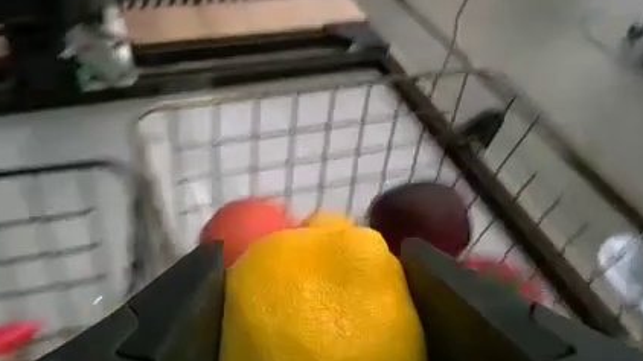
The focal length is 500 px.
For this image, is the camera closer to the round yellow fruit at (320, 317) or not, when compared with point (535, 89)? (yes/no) Yes
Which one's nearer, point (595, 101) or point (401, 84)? Point (401, 84)
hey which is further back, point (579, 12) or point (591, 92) Point (579, 12)
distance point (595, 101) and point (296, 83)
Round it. Approx. 8 ft
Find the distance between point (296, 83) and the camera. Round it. Approx. 2 ft
